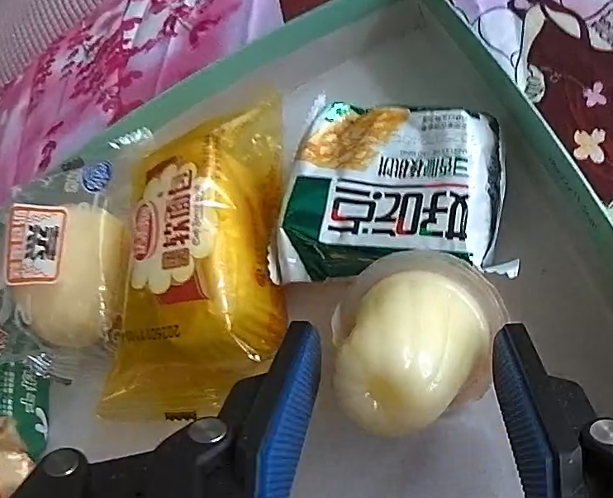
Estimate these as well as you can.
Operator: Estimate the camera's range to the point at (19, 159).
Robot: Approx. 11.9 in
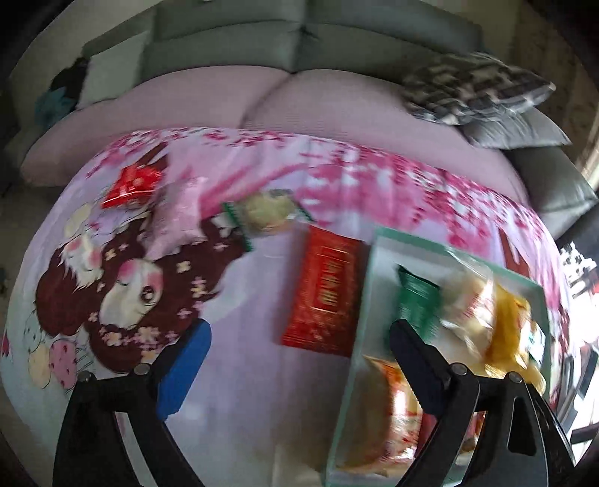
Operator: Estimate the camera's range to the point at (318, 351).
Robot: Approx. 7.1 in
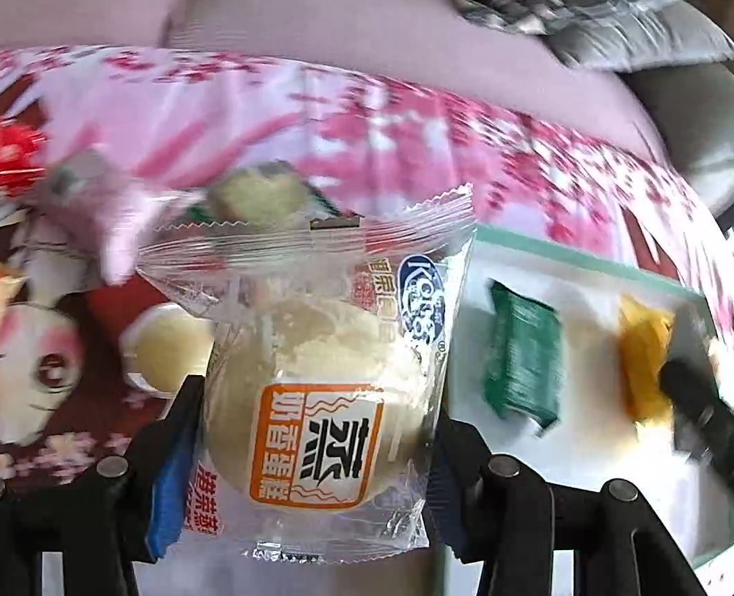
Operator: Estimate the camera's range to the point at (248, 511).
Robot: Approx. 3.3 in
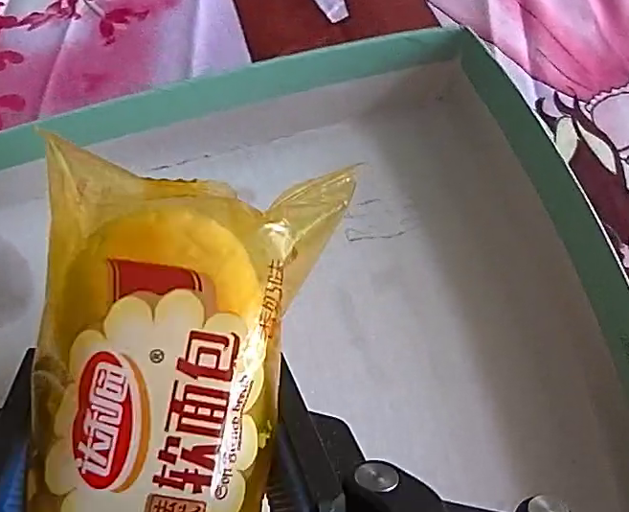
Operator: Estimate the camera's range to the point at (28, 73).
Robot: Approx. 8.0 in
